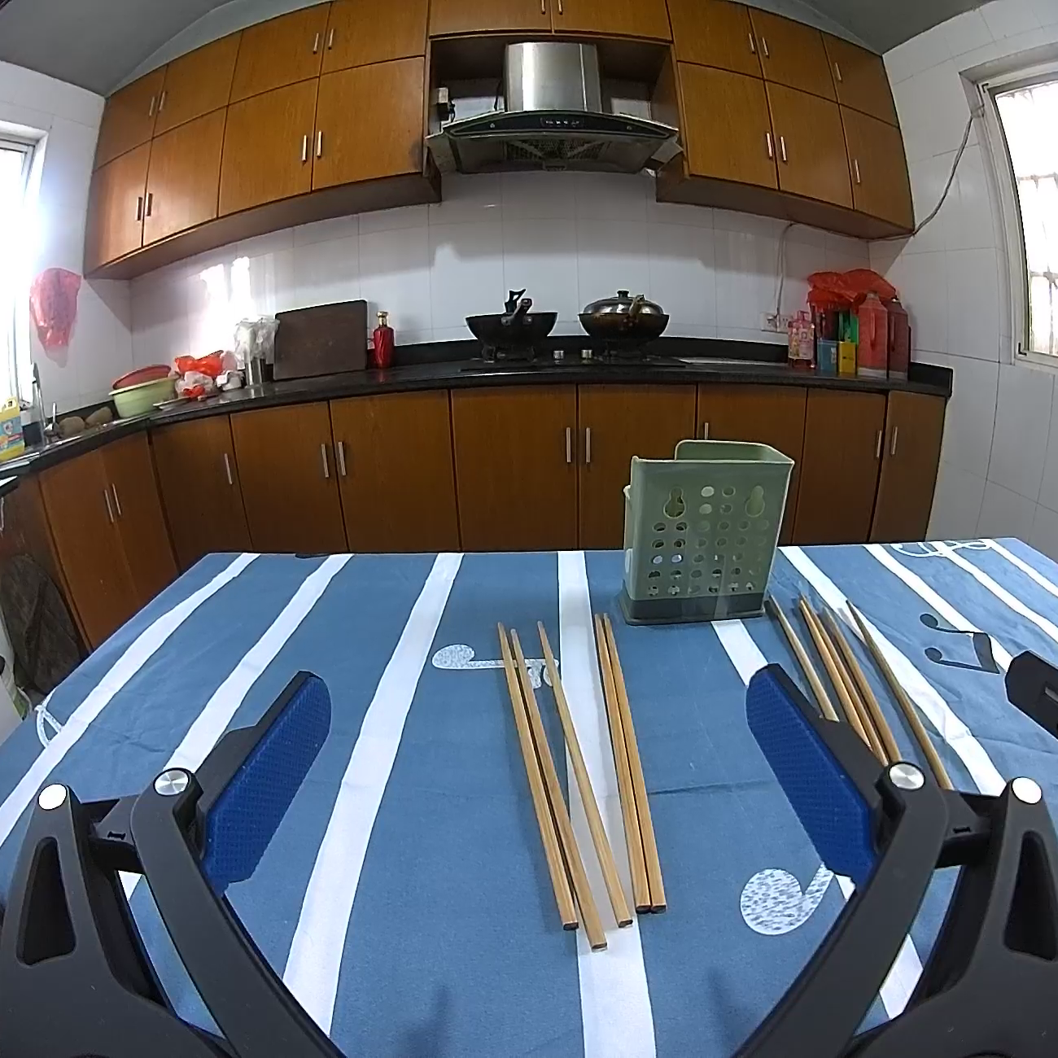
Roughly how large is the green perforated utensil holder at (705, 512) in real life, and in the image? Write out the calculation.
Real size: about 15.4 cm
Edge pixels: (703, 620), (710, 440)
Size in pixels = sqrt((710 - 703)^2 + (620 - 440)^2) = 180 px
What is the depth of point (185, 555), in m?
1.532
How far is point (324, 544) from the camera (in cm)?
155.1
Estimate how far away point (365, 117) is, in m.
1.214
